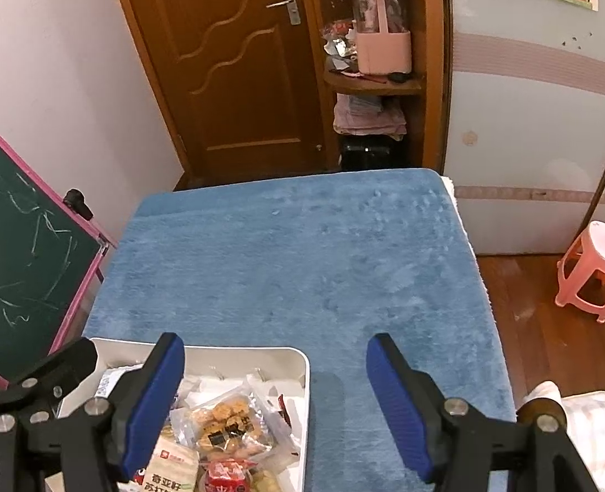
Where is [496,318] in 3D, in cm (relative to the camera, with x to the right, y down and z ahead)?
(74.8, 27.3, 113.1)

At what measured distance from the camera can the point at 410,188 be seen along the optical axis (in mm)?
639

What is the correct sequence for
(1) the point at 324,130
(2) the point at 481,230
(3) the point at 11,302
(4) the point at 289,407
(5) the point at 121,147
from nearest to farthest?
(4) the point at 289,407, (3) the point at 11,302, (2) the point at 481,230, (5) the point at 121,147, (1) the point at 324,130

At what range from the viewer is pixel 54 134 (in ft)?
3.068

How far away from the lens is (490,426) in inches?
2.85

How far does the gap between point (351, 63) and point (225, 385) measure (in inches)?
43.60

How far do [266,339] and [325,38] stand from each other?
1258mm

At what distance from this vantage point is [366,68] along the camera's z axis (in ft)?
3.191

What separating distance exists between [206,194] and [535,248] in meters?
1.368

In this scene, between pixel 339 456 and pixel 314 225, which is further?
pixel 314 225

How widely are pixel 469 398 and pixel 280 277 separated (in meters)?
0.335

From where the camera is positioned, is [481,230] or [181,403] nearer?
[181,403]

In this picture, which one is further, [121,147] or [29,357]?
[121,147]

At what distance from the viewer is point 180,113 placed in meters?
1.663

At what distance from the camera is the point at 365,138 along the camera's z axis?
1283 millimetres

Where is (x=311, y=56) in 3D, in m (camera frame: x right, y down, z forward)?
(0.058, -0.870, 1.391)

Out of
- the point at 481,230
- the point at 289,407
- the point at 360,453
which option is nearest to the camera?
the point at 360,453

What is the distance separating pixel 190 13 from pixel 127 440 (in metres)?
1.687

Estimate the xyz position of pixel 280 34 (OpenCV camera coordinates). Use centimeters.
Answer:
(-8.0, -95.2, 131.8)

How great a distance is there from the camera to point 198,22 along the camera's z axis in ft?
4.187

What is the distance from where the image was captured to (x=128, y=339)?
486mm

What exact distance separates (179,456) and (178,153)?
1.821m

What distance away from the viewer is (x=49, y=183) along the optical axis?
0.938m
